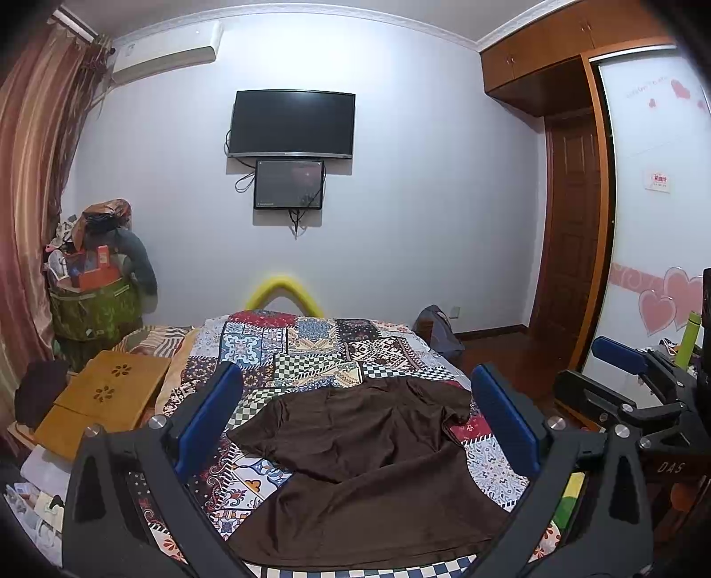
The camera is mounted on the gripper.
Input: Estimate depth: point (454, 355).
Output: 160 cm
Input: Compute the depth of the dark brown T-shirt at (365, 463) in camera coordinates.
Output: 36 cm
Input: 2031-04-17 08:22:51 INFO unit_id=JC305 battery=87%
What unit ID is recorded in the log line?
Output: JC305
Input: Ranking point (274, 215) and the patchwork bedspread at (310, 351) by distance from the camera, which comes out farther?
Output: point (274, 215)
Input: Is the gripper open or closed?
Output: The grippers at the bottom of the view look open.
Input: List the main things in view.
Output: Bed, brown garment, patterned bedspread, two wall screens, air conditioner, curtain, door, cabinets, grippers
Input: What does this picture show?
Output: A bedroom seen from behind robot grippers, with a dark brown garment spread out on a patterned bed and two screens on the far wall.
